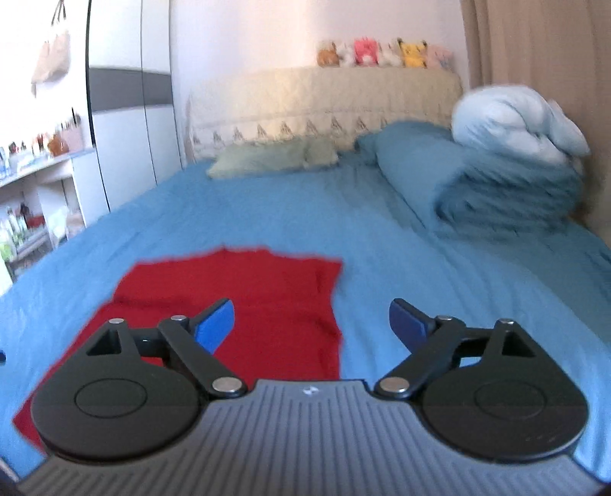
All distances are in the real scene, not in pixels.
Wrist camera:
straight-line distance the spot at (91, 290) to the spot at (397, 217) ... 0.813 meters
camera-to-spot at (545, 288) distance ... 0.379 meters
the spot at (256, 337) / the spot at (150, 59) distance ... 1.979 meters
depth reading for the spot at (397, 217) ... 0.749 meters
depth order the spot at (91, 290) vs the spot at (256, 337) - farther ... the spot at (91, 290)
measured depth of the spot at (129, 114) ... 1.286 meters
